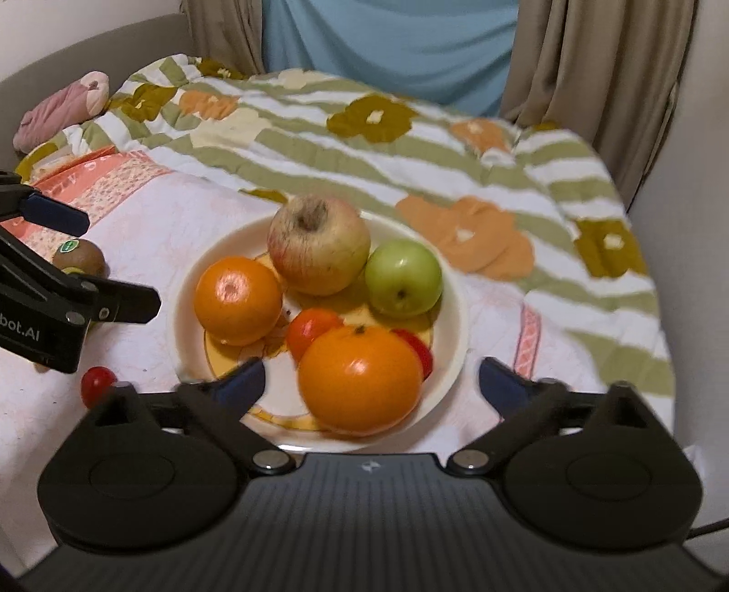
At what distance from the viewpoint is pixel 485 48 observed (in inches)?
42.05

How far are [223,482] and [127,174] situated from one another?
0.489 metres

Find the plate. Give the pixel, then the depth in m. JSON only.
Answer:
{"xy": [456, 292], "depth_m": 0.231}

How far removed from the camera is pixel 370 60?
4.133 ft

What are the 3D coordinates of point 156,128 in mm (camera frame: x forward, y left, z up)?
(869, 688, 491)

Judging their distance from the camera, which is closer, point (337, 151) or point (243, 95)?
point (337, 151)

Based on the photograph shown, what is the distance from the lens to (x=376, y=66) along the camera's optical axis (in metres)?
1.270

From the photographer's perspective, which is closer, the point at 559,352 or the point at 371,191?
the point at 559,352

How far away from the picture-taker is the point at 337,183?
686mm

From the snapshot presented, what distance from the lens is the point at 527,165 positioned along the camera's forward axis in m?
0.885

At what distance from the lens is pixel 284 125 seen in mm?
863

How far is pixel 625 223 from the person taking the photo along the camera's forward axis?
0.679 meters

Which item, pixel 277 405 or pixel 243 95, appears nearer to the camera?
pixel 277 405

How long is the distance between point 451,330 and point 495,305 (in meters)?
0.073

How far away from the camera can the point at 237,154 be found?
77.5cm

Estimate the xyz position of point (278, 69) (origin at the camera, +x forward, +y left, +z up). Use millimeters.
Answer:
(1409, 448, 1039)

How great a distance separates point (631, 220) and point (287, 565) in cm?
143.9

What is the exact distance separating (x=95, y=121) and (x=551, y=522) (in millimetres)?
1306
